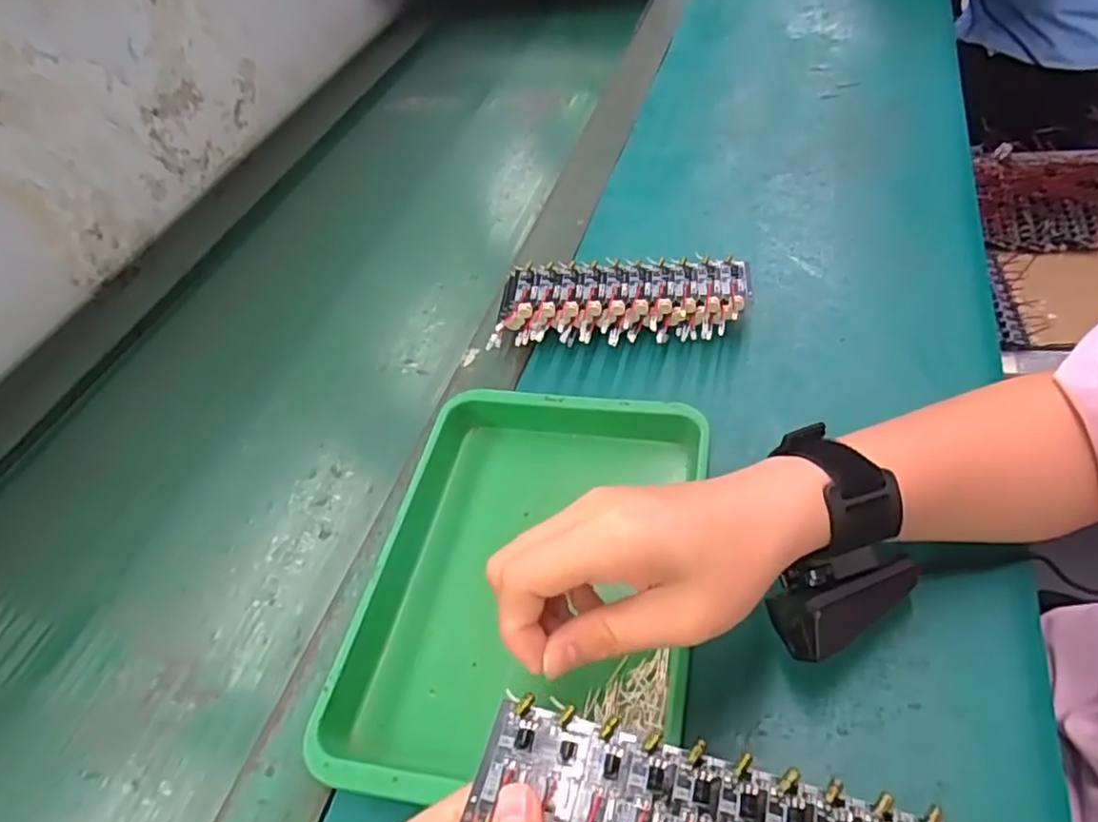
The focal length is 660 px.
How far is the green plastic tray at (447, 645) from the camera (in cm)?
34.6
